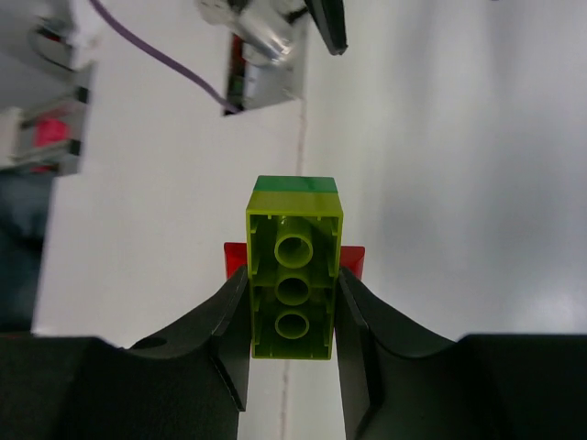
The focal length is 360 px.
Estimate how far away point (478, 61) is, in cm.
32.5
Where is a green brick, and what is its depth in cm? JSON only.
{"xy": [294, 226], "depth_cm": 12.1}
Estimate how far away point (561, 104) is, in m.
0.29
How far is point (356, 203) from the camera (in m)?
0.37
